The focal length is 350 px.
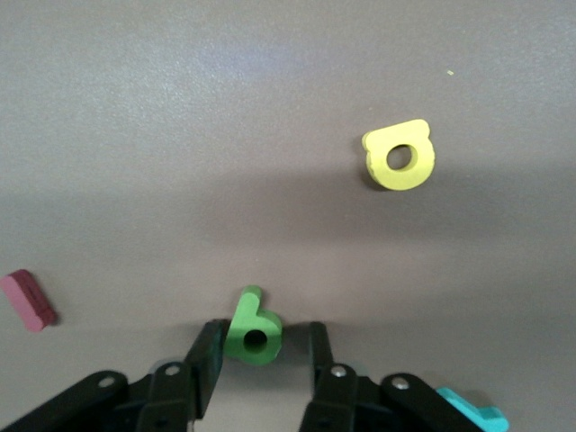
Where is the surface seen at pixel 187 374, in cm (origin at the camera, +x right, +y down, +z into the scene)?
(-3.4, 5.3, 11.6)

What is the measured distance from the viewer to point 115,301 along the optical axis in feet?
0.518

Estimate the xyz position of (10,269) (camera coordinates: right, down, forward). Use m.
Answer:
(-0.127, 0.024, 0.157)

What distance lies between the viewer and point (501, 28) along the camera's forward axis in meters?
0.129

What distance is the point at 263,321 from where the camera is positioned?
0.150 m

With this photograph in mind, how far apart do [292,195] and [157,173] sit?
5.7 centimetres

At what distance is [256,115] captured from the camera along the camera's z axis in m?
0.139

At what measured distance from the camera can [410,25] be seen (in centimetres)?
13.0

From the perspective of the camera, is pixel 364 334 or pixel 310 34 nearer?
pixel 310 34

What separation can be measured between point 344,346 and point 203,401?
6.5cm

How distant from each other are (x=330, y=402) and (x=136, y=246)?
104 mm

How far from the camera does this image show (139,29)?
134 millimetres

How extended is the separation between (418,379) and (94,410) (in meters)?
0.097

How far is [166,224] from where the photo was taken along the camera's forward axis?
150 millimetres

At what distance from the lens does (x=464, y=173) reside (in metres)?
0.140

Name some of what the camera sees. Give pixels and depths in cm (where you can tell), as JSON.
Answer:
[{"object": "teal letter", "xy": [469, 412]}, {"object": "yellow letter", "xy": [400, 155], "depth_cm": 13.9}, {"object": "green letter", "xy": [252, 328], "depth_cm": 15.0}]

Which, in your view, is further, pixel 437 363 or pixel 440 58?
pixel 437 363
